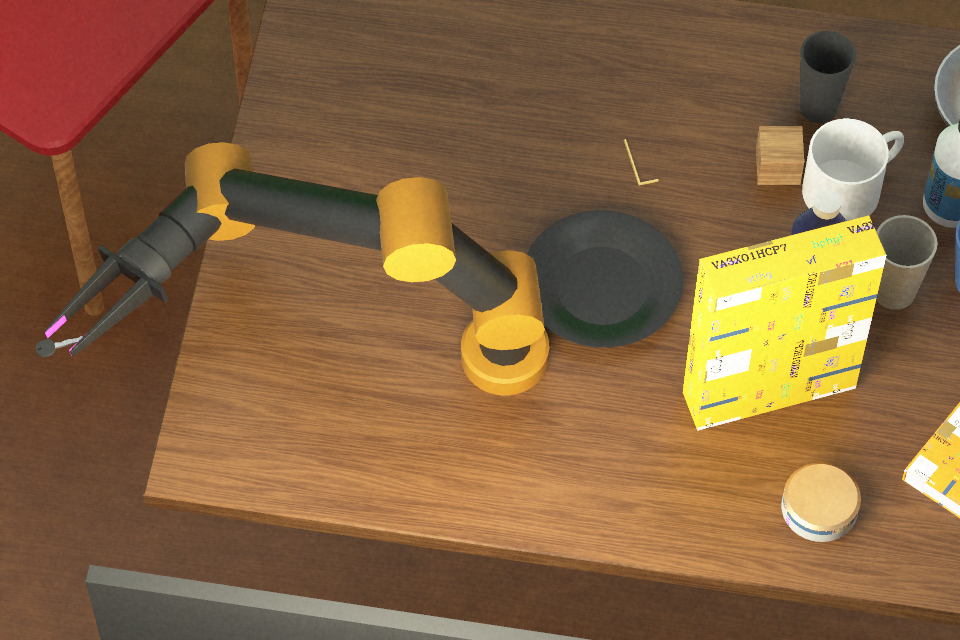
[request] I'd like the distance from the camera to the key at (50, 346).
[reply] Somewhere near 3.23m.
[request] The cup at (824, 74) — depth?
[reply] Looks like 3.43m.
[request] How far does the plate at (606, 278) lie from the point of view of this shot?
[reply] About 3.41m.
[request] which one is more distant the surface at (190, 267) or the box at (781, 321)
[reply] the surface at (190, 267)
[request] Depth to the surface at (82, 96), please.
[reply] Approximately 4.01m.
